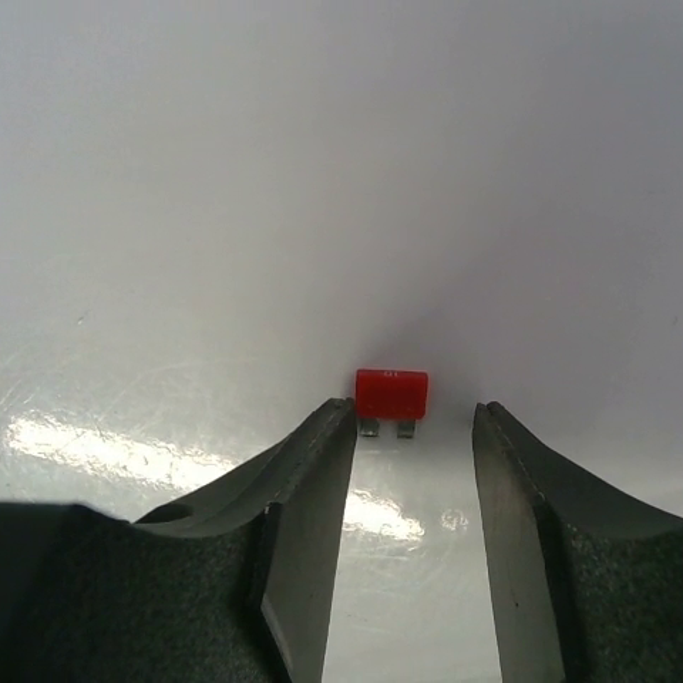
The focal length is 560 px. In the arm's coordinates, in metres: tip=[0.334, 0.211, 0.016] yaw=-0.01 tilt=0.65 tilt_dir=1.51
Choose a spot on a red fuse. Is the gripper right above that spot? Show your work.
Red fuse: pixel (389, 394)
Where the gripper would land: (402, 412)
Gap right in the image ≈ -0.004 m
Gap up in the image ≈ 0.005 m
Image right, in the arm's axes = (cos(yaw), sin(yaw)) = (cos(-0.01), sin(-0.01)) = (1.000, -0.010)
Image up, in the arm's axes = (-sin(yaw), cos(yaw)) = (0.010, 1.000)
Move = gap right × image right + gap up × image up = -0.004 × (1.000, -0.010) + 0.005 × (0.010, 1.000) = (-0.004, 0.005) m
New position = tip + move = (0.334, 0.211) + (-0.004, 0.005) = (0.330, 0.216) m
Length of the move = √((-0.004)² + 0.005²) = 0.006 m
Lined up (within 0.02 m)? 0.006 < 0.02, so yes
